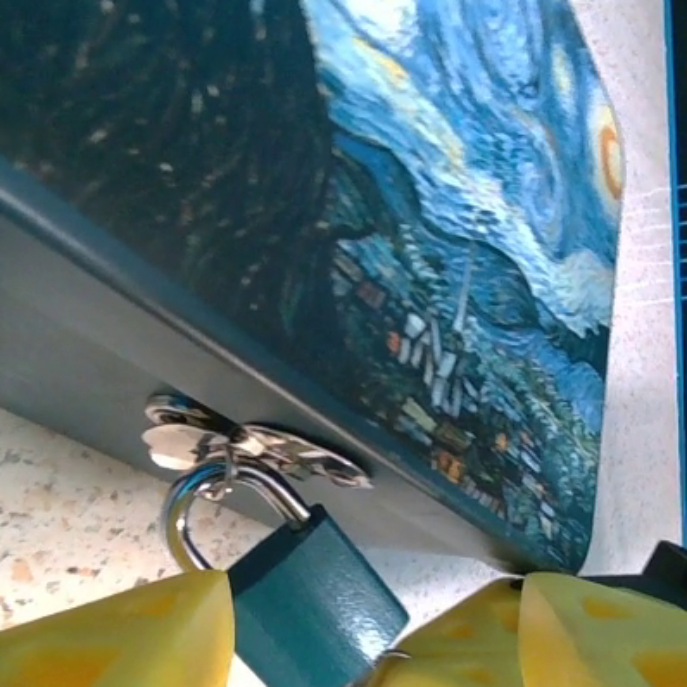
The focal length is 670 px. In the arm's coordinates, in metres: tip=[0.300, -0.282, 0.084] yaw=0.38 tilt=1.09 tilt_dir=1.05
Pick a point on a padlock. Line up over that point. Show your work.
Padlock: pixel (318, 615)
Going straight down, the gripper lands at: (302, 593)
Error right in the image ≈ 0.003 m
Error up in the image ≈ -0.003 m
Image right, in the arm's axes = (cos(yaw), sin(yaw)) = (cos(0.38), sin(0.38)) = (0.929, 0.371)
Image up, in the arm's axes = (-sin(yaw), cos(yaw)) = (-0.371, 0.929)
Move = error right × image right + error up × image up = 0.003 × (0.929, 0.371) + (-0.003) × (-0.371, 0.929) = (0.004, -0.002) m
Target = tip + move = (0.300, -0.282) + (0.004, -0.002) = (0.304, -0.284) m
Distance to move = √(0.004² + (-0.002)²) = 0.004 m
Lined up to begin with (within 0.02 m)? 0.004 < 0.02, so yes
